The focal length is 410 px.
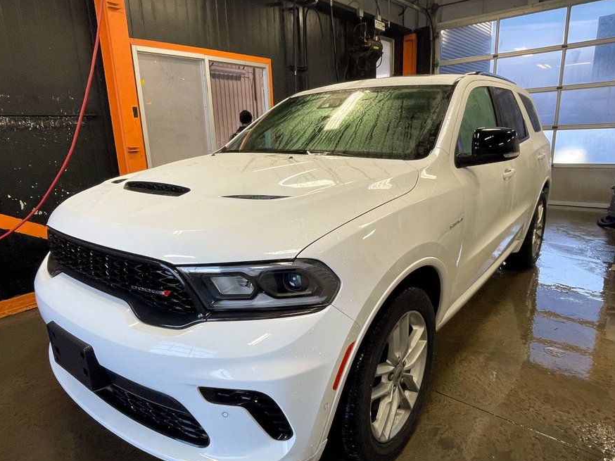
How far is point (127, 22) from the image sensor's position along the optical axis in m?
4.05

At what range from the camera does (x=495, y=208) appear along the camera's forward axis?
2.38 m

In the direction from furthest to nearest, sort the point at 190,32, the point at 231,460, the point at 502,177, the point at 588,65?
the point at 588,65 > the point at 190,32 > the point at 502,177 > the point at 231,460

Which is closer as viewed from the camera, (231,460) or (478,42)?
(231,460)

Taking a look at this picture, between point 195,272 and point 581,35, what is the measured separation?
29.1 ft

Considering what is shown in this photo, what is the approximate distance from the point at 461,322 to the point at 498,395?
2.71 ft

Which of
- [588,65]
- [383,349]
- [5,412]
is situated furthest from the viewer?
[588,65]

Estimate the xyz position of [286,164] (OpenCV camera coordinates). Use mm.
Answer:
(-95, -298, 1865)

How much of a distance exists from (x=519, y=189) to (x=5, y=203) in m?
3.96

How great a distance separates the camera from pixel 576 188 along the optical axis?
24.9ft

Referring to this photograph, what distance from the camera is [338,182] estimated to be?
1516mm

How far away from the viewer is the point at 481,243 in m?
2.23

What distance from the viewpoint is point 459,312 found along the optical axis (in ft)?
9.83

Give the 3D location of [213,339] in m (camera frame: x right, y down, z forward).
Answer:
(-0.25, 0.29, 1.06)

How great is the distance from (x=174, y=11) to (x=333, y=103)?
10.2 ft

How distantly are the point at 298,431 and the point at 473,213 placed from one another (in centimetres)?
140

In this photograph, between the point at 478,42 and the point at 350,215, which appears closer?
the point at 350,215

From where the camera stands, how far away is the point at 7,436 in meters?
1.84

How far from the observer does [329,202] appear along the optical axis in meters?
1.34

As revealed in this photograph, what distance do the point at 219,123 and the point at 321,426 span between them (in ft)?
15.6

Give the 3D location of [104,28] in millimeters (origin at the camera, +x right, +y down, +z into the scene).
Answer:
(-1891, -1875, 3830)

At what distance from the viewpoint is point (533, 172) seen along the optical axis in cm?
322
